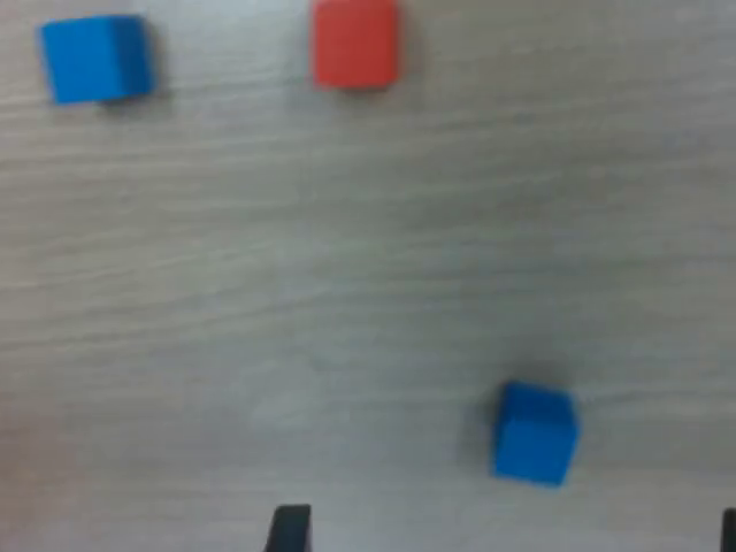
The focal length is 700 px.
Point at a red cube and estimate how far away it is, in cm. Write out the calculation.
Location: (357, 31)
Endpoints: (313, 44), (398, 44)
Apparent size = 398 - 313 = 85 px
Real size ≈ 2.7 cm
Depth = focal length * real size / apparent size = 700 * 2.7 / 85 = 22.2 cm
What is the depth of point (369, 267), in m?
0.267
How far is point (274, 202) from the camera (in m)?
0.264
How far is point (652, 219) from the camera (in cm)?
24.6
